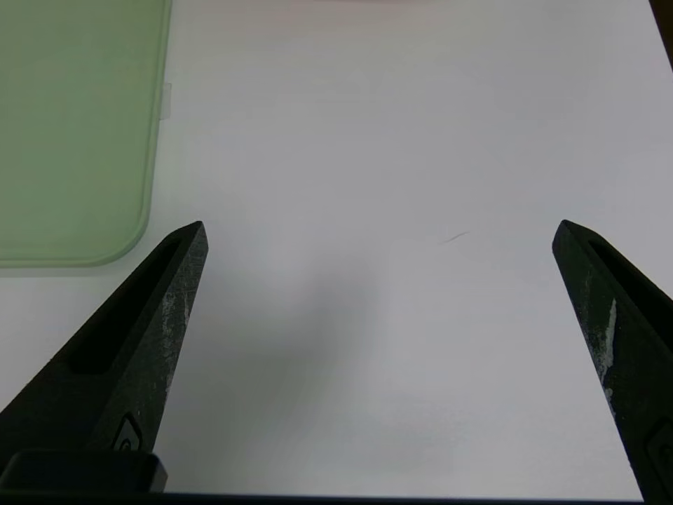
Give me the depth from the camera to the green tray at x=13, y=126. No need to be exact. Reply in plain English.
Looks like 303 millimeters.
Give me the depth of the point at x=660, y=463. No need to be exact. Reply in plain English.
Looks like 75 millimeters.
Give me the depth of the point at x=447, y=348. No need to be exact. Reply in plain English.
Looks like 276 millimeters.
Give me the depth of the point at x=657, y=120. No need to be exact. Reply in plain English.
Looks like 350 millimeters.
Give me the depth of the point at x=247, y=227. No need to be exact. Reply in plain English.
Looks like 294 millimeters.
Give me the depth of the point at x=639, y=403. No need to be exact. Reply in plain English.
Looks like 80 millimeters.
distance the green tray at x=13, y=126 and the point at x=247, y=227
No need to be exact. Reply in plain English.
Straight line: 173 millimeters.
